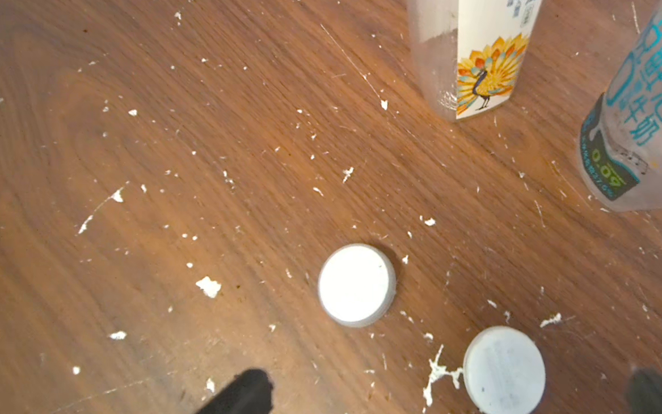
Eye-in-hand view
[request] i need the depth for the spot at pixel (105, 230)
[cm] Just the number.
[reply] 26.9
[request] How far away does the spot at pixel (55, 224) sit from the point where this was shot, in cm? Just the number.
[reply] 27.8
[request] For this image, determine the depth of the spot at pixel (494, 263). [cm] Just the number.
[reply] 20.8
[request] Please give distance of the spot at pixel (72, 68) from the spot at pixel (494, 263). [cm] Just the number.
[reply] 30.9
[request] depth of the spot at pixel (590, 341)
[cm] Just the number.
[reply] 18.5
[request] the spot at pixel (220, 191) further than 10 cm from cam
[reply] yes
